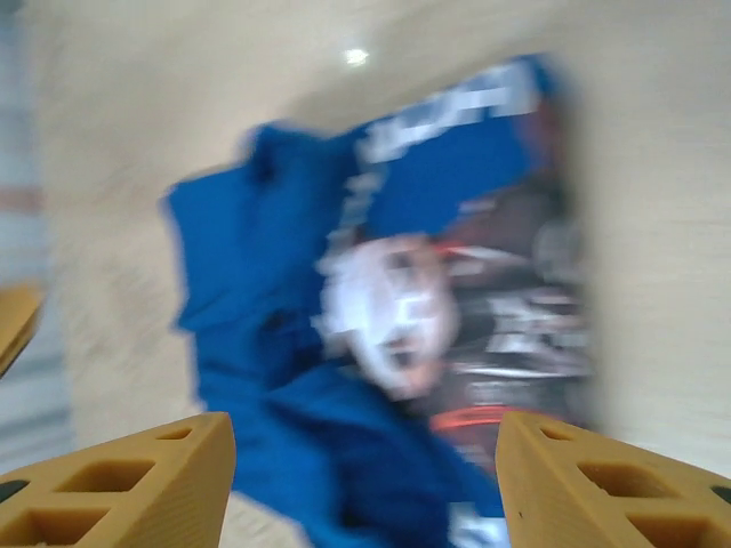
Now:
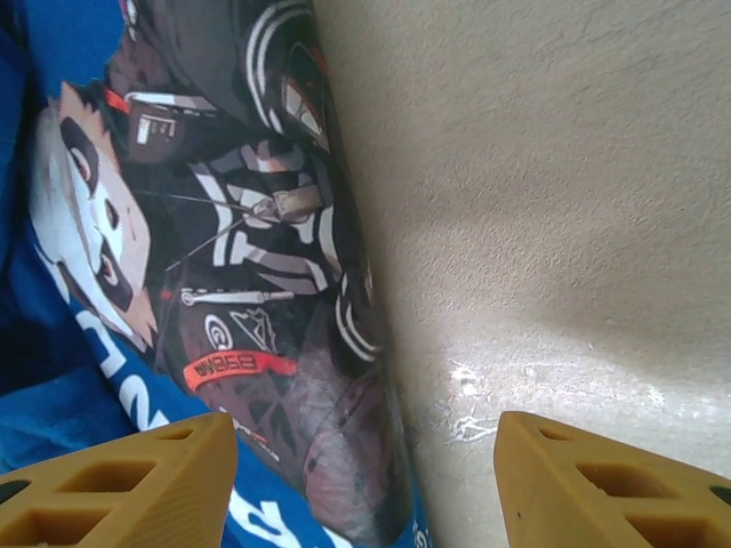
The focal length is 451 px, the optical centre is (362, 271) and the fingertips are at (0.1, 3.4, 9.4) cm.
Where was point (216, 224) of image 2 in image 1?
[492, 327]
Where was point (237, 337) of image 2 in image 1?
[493, 397]
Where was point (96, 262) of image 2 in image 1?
[381, 337]
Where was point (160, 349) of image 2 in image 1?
[421, 400]
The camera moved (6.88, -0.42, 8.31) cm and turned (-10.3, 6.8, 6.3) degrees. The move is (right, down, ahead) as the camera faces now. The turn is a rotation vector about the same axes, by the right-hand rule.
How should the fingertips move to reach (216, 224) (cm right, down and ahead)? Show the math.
Same point in image 1: (492, 327)
Lens distortion: small
Without the rotation = (492, 327) rotated by (10.3, -6.8, -6.3) degrees = (436, 234)
Disparity in x = 436 - 216 = 220 px
Pixels from centre = 436 - 362 = 74 px
Depth = (focal length * move right - pixels from centre * move ahead) / disparity = (451 * 6.88 - 74 * 8.31) / 220 = (3102.88 - 614.94) / 220 = 2487.94 / 220 = 11.3 cm
Right of the camera = (x - centre x) * depth / focal length = (216 - 362) * 11.3 / 451 = -3.7 cm
Down from the camera = (y - centre y) * depth / focal length = (224 - 271) * 11.3 / 451 = -1.2 cm
From the fingertips = (right, down, depth) - fingertips = (-3.7, -1.2, 11.3) - (0.1, 3.4, 9.4) = (-3.8, -4.6, 1.9) cm
If I closed now, would that point be between the fingertips? no
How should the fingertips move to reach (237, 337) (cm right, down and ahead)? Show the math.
Same point in image 1: (493, 397)
Lens distortion: small
Without the rotation = (493, 397) rotated by (10.3, -6.8, -6.3) degrees = (441, 299)
Disparity in x = 441 - 237 = 204 px
Pixels from centre = 441 - 362 = 79 px
Depth = (focal length * move right - pixels from centre * move ahead) / disparity = (451 * 6.88 - 79 * 8.31) / 204 = (3102.88 - 656.49) / 204 = 2446.39 / 204 = 12.0 cm
Right of the camera = (x - centre x) * depth / focal length = (237 - 362) * 12.0 / 451 = -3.3 cm
Down from the camera = (y - centre y) * depth / focal length = (337 - 271) * 12.0 / 451 = 1.8 cm
From the fingertips = (right, down, depth) - fingertips = (-3.3, 1.8, 12.0) - (0.1, 3.4, 9.4) = (-3.4, -1.6, 2.6) cm
If I closed now, would that point be between the fingertips? no
